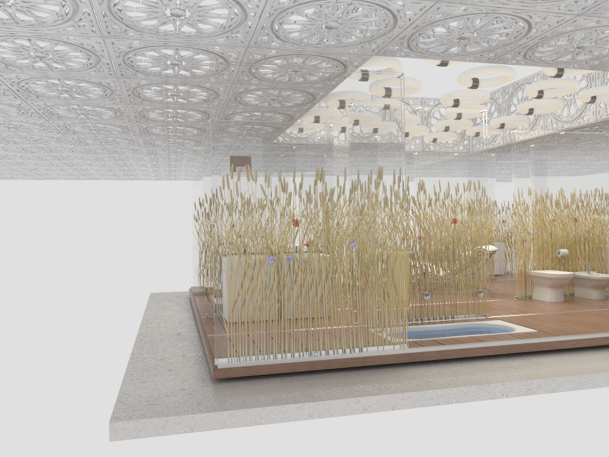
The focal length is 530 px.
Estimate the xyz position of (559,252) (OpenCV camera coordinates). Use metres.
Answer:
(3.97, 0.37, 8.21)

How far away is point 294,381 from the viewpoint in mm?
4592

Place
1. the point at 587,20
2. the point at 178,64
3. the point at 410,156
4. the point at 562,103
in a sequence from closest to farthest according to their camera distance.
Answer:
1. the point at 587,20
2. the point at 178,64
3. the point at 410,156
4. the point at 562,103

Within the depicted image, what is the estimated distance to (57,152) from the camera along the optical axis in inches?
427

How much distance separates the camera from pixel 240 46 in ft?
15.4

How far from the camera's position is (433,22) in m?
4.23

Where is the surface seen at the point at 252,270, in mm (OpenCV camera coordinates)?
(-454, 366, 4600)

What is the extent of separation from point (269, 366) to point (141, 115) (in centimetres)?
446

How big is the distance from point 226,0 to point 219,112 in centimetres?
101

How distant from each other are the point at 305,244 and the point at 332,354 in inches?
40.6

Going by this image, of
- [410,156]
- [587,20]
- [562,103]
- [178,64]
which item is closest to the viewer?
[587,20]

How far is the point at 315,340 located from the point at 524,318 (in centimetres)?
314

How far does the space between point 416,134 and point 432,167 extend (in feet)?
1.45

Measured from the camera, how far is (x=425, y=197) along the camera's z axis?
251 inches

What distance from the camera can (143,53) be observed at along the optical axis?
16.1 feet

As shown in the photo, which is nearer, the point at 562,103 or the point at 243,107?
the point at 243,107

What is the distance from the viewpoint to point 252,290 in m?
4.60

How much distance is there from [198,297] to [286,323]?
4.66 meters

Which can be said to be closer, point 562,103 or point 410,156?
point 410,156

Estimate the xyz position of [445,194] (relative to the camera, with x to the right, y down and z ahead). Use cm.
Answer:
(172, -42, 644)

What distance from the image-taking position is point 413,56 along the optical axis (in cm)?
508

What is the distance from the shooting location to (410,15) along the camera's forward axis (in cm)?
409

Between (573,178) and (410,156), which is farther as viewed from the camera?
(573,178)
